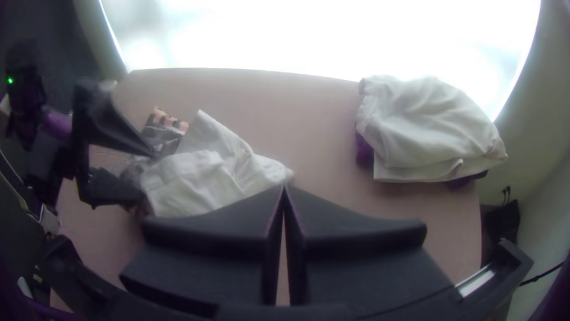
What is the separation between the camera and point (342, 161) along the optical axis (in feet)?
1.080

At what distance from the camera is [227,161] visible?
25.0cm

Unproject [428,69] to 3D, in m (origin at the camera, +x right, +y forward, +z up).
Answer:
(0.429, 0.479, 0.200)

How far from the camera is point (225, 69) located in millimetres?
563

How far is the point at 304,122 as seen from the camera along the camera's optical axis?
0.393m

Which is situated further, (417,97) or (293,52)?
(293,52)

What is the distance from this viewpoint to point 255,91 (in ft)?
1.550

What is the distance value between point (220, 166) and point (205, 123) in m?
0.066

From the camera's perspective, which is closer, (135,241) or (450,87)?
(135,241)

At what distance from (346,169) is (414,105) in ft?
0.528

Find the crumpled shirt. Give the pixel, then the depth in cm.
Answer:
[192,181], 20.3 cm

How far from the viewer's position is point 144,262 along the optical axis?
0.099 ft

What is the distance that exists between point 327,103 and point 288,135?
117 millimetres

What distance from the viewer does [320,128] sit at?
0.381 metres

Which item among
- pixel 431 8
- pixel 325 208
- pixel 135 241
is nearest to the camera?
pixel 325 208

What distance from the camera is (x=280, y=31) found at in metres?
0.568

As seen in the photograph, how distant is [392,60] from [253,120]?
43.7 centimetres

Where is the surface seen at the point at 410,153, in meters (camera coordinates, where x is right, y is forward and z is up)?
(0.178, 0.251, -0.025)
